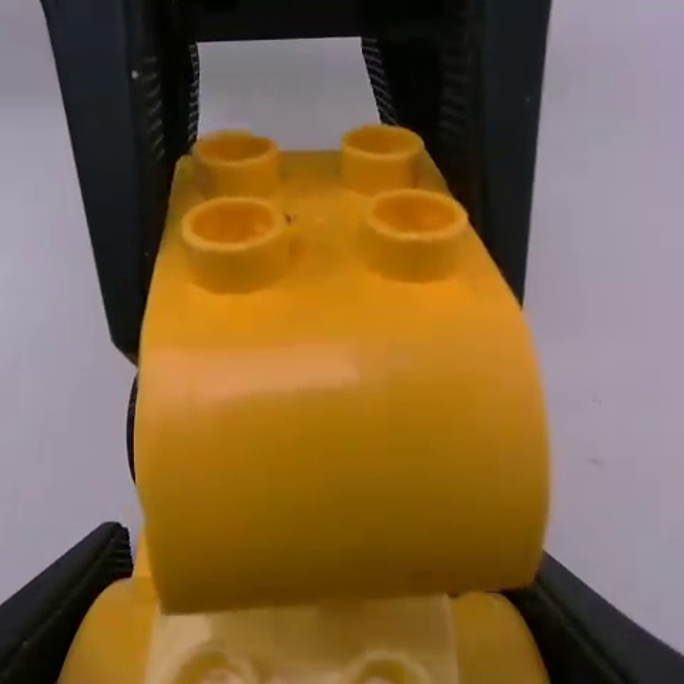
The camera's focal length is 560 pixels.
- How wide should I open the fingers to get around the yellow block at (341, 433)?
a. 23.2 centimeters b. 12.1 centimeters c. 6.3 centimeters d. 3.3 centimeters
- d
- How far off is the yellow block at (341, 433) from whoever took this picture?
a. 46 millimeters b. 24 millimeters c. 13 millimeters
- a
